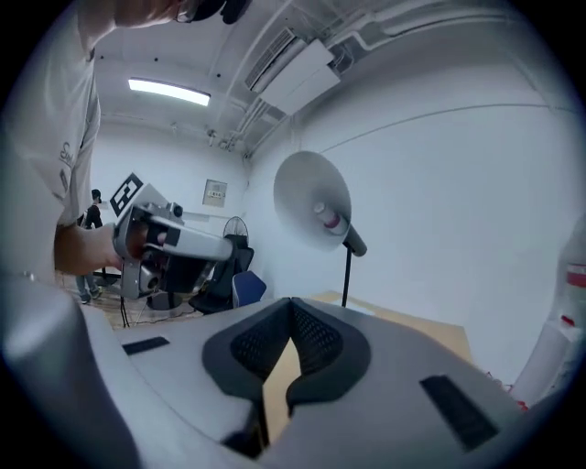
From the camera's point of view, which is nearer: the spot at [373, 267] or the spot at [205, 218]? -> spot at [373, 267]
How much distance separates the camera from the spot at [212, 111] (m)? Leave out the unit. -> 1.69
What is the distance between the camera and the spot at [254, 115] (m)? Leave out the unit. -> 1.78
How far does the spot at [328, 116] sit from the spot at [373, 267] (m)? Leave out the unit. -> 1.65
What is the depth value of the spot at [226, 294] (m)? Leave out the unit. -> 1.26
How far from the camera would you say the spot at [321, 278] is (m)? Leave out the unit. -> 1.23
